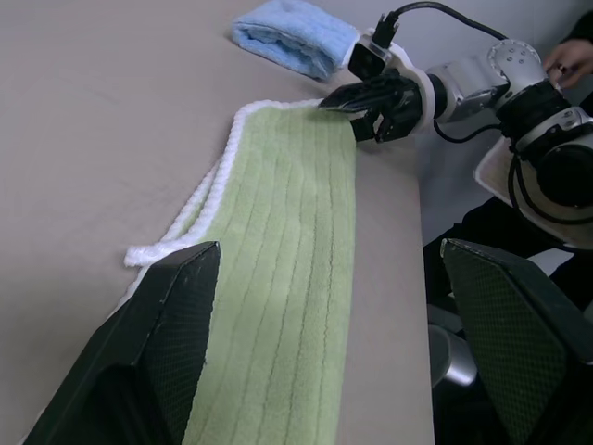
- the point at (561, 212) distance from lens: 34.4 centimetres
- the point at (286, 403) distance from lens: 18.1 centimetres
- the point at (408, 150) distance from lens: 44.6 centimetres
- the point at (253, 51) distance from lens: 49.0 centimetres
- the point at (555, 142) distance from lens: 33.3 centimetres
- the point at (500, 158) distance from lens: 40.3 centimetres
